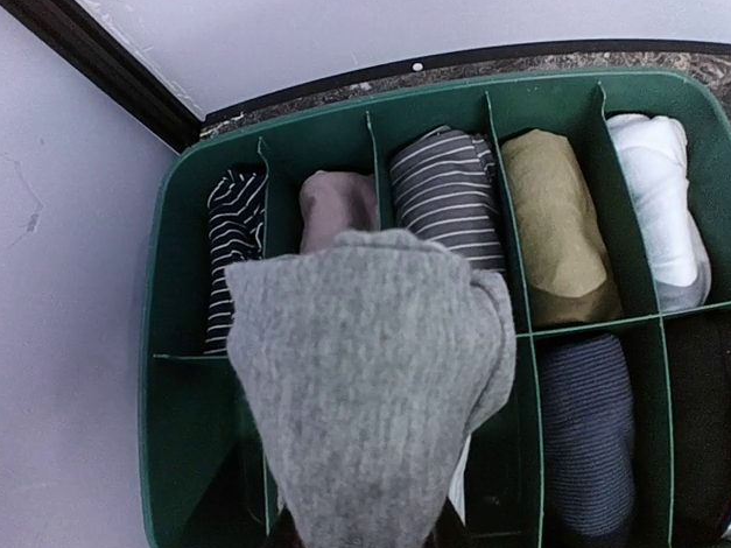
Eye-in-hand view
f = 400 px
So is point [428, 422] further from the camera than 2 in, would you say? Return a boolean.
true
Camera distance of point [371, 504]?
The camera is 2.2 in from point [371, 504].
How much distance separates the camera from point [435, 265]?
Depth: 2.8 in.
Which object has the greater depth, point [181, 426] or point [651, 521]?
It's point [181, 426].
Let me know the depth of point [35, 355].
8.0 in.
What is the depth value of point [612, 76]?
Depth: 5.9 in.
